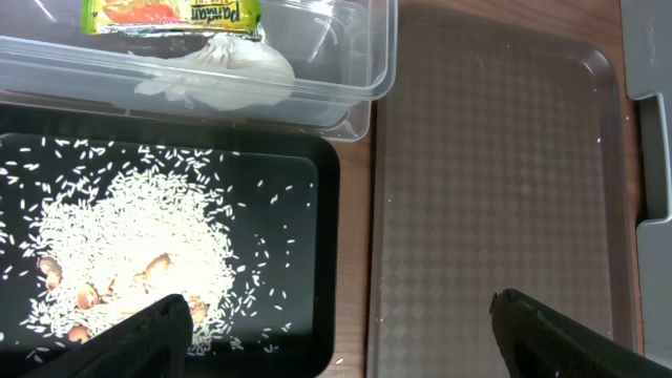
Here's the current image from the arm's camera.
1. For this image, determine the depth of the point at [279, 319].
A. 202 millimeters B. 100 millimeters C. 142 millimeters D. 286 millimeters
D
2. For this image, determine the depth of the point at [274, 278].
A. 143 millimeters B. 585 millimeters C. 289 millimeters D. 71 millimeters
C
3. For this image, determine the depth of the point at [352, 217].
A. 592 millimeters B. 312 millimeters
B
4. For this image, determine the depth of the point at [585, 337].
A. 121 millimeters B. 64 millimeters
B
